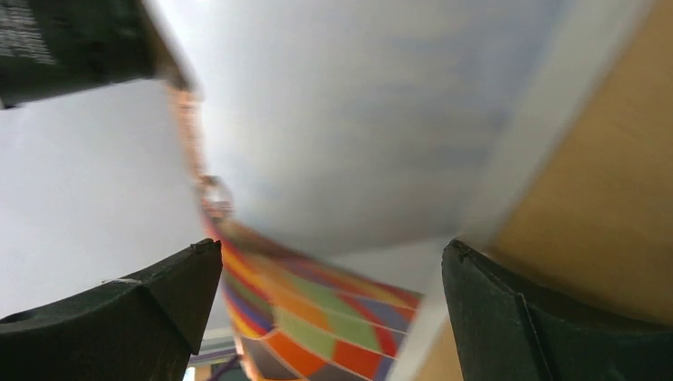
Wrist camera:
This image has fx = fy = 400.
measured distance the spot at pixel (452, 368) to the spot at pixel (445, 241) (cm): 7.3
the spot at pixel (25, 59) observed depth (cm): 17.9
nearer to lens (the spot at pixel (584, 132) / the spot at pixel (431, 243)): spot at pixel (584, 132)
distance from camera to the spot at pixel (46, 378) (cm): 6.3
more distant of the spot at pixel (660, 307) / the spot at pixel (445, 241): spot at pixel (445, 241)
